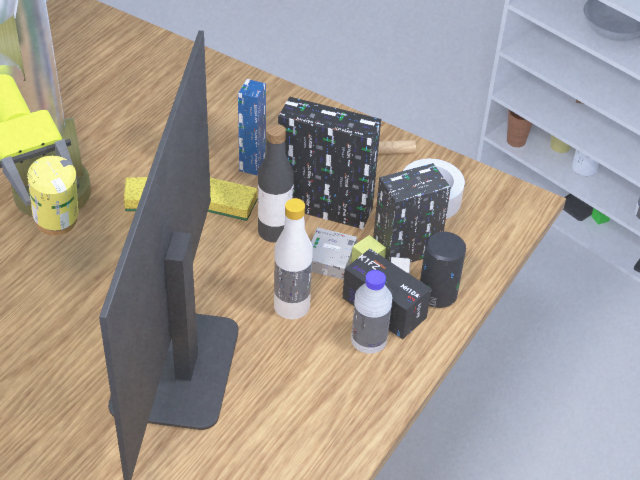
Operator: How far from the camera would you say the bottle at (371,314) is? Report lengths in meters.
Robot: About 1.79 metres.
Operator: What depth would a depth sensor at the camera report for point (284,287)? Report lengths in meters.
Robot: About 1.85 metres.
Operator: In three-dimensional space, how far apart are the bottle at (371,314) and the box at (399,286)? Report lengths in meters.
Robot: About 0.10 metres.
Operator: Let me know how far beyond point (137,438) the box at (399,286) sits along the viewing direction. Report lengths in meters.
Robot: About 0.29 metres.
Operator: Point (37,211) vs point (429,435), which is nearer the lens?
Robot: Point (37,211).
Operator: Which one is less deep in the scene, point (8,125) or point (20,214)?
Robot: Point (8,125).
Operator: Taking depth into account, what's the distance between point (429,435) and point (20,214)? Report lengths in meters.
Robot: About 1.08 metres.
